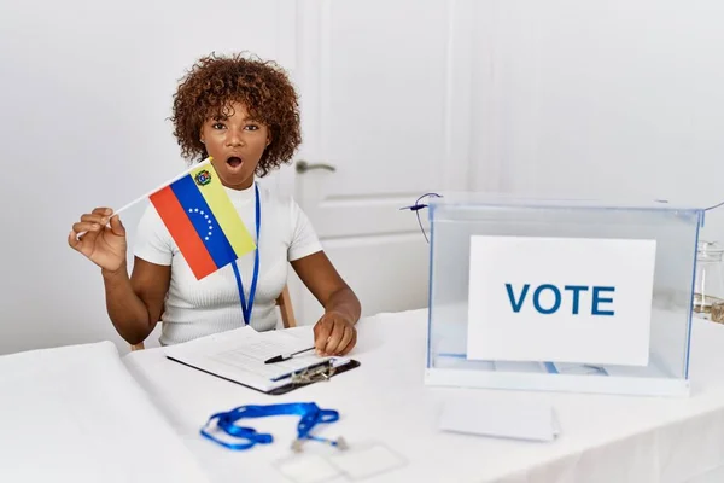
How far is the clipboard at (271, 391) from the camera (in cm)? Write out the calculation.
Edges: (167, 358), (360, 362)
Real size across the line of sight ≈ 29.5 cm
Apparent size = √((360 − 167)² + (362 − 358)²) = 193 px
Focal length ≈ 750 px
Distance = focal length × real size ÷ apparent size = 750 × 29.5 ÷ 193 = 114.6 cm
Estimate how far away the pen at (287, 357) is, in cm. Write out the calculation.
Edges: (264, 362), (314, 349)
Real size across the line of sight ≈ 8.3 cm
Apparent size = √((314 − 264)² + (362 − 349)²) = 52 px
Distance = focal length × real size ÷ apparent size = 750 × 8.3 ÷ 52 = 119.7 cm
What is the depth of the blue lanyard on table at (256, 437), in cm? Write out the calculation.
Edges: (203, 426), (337, 420)
Real size across the line of sight ≈ 17.1 cm
Apparent size = √((337 − 203)² + (426 − 420)²) = 134 px
Distance = focal length × real size ÷ apparent size = 750 × 17.1 ÷ 134 = 95.7 cm
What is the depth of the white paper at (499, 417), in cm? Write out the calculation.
Edges: (440, 414), (558, 424)
Real size across the line of sight ≈ 15.5 cm
Apparent size = √((558 − 440)² + (424 − 414)²) = 118 px
Distance = focal length × real size ÷ apparent size = 750 × 15.5 ÷ 118 = 98.5 cm
